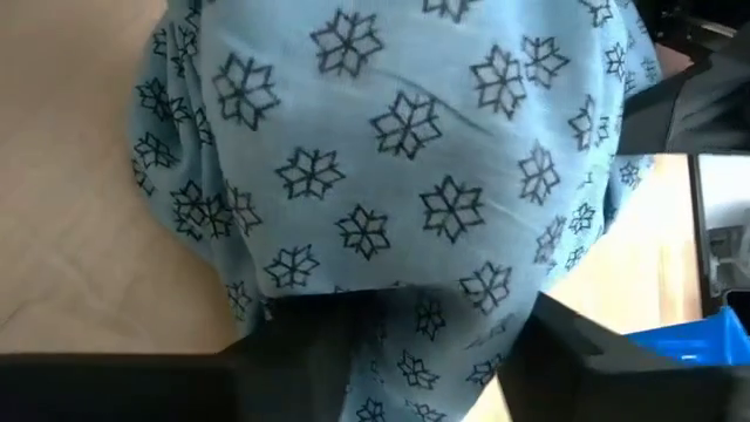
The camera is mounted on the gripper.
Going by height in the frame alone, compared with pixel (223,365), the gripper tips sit higher.
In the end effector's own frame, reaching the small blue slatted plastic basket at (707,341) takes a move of 154 mm to the right, 69 mm down and 59 mm forward.
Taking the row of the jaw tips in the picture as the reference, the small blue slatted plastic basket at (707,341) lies below it.
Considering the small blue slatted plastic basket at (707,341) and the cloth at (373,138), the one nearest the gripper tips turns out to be the cloth.
